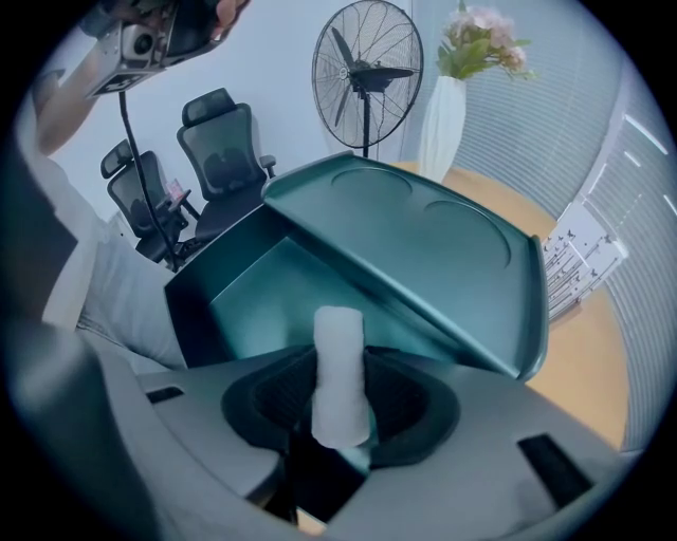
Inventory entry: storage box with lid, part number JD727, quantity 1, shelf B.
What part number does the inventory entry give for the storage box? JD727
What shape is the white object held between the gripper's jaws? It is roughly cylindrical, with rounded ends.
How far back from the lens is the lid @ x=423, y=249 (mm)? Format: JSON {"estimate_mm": 99}
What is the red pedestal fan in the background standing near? The fan is black, not red; it's near the vase of flowers.
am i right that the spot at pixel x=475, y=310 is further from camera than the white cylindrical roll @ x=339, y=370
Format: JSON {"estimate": false}
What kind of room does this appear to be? An office or meeting room
